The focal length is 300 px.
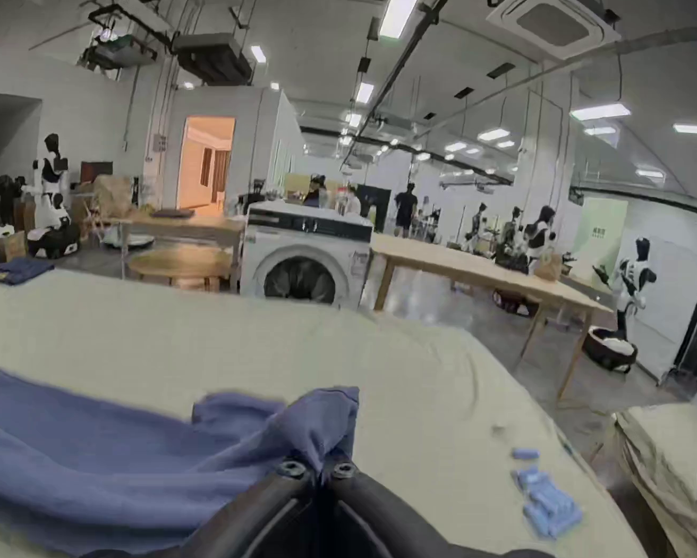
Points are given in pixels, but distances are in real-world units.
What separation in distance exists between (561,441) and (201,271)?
175.6 centimetres

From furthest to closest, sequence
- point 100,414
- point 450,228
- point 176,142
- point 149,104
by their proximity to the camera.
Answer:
1. point 450,228
2. point 176,142
3. point 149,104
4. point 100,414

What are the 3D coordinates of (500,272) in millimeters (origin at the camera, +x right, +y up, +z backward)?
(903, 60, -1666)

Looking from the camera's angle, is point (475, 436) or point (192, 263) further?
point (192, 263)

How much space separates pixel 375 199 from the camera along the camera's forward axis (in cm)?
753.8

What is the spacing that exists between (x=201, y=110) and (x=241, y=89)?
95.0cm

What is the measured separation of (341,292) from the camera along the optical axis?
146.2cm

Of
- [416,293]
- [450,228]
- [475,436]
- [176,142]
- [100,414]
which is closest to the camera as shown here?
[100,414]

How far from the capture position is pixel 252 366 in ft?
1.918

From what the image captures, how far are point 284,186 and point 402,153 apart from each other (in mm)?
3288

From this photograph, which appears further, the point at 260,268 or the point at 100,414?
the point at 260,268

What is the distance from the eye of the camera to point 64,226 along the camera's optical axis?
253.3 cm

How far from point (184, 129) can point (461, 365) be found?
269.05 inches

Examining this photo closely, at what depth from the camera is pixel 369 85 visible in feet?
19.350

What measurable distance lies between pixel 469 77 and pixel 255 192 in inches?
303.66

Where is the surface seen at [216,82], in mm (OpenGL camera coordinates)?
(-2561, 4181, -5078)

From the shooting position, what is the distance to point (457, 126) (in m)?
7.813

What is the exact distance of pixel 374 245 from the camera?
1.498 metres

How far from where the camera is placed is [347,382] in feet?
1.971

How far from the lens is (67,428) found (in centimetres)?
28.0

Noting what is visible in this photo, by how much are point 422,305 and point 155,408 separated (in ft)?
10.519

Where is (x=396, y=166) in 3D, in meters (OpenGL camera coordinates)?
(1.310, 3.039, -7.830)

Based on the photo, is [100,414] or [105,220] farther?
[105,220]
